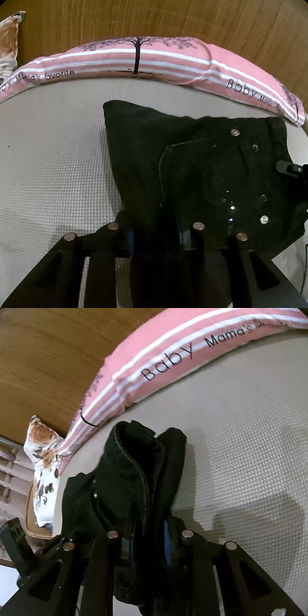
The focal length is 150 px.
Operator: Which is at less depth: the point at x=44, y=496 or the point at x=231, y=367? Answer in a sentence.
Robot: The point at x=231, y=367 sits closer.
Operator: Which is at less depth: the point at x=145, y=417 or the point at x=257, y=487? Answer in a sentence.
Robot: The point at x=257, y=487 sits closer.
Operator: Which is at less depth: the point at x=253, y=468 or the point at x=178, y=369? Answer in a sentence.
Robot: The point at x=253, y=468 sits closer.
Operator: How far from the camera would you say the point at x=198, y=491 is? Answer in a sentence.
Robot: I'd estimate 0.139 m.
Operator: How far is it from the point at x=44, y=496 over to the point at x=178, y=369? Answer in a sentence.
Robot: They're about 0.794 m apart.
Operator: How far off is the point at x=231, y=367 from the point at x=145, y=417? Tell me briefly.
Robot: Estimated: 0.163 m.
